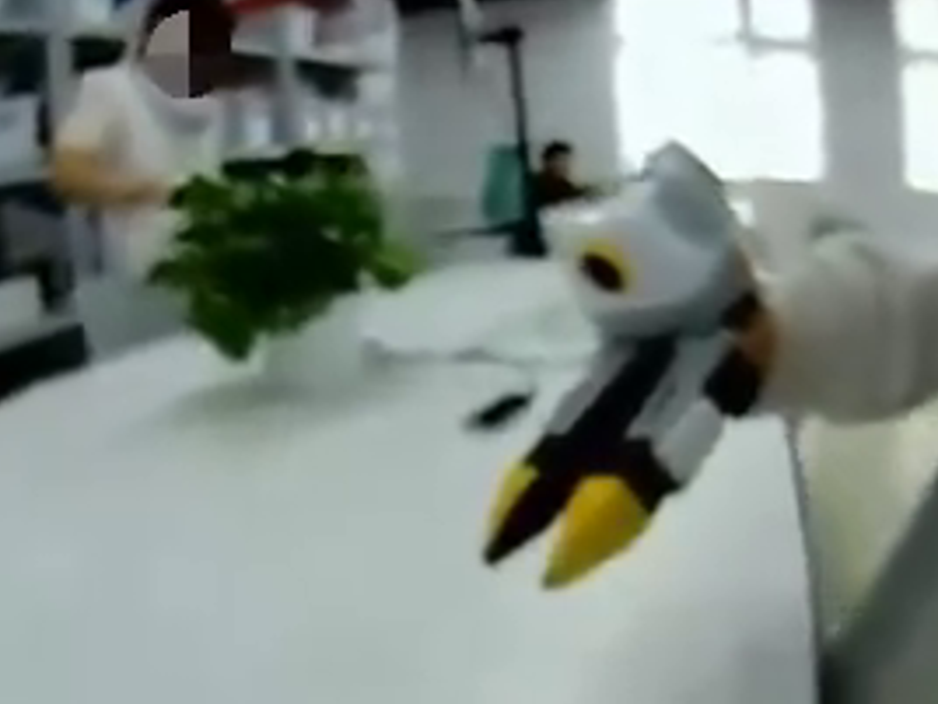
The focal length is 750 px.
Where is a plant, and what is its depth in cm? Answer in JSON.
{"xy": [274, 243], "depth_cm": 87.2}
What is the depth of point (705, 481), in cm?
61.5
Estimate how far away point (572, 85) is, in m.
4.732
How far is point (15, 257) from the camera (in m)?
2.717
